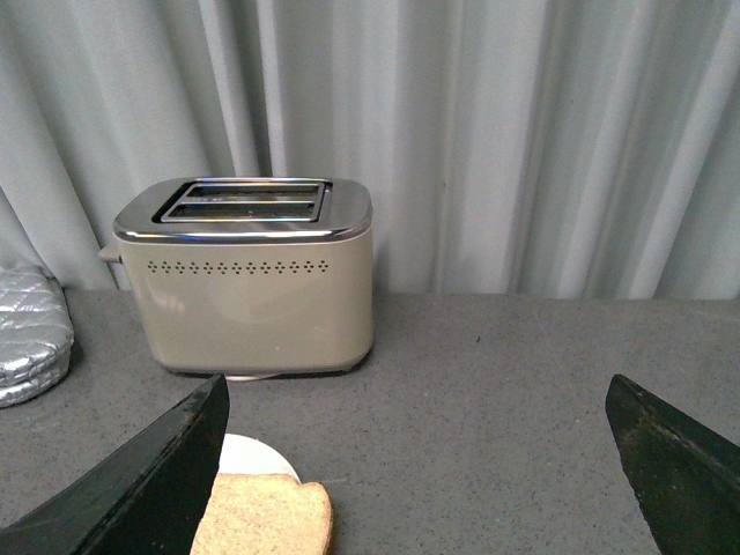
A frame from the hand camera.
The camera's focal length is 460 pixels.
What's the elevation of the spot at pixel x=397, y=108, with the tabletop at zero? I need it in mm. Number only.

256

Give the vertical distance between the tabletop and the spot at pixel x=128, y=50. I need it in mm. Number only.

321

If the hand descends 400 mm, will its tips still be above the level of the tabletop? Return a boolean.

false

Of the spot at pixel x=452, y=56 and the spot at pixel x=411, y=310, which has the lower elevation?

spot at pixel x=411, y=310

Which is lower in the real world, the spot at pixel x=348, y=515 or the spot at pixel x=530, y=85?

spot at pixel x=348, y=515

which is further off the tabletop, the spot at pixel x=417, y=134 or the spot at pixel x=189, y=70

spot at pixel x=189, y=70

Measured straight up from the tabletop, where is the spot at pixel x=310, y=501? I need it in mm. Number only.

33

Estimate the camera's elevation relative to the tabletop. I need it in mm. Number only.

351

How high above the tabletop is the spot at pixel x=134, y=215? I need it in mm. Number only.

184

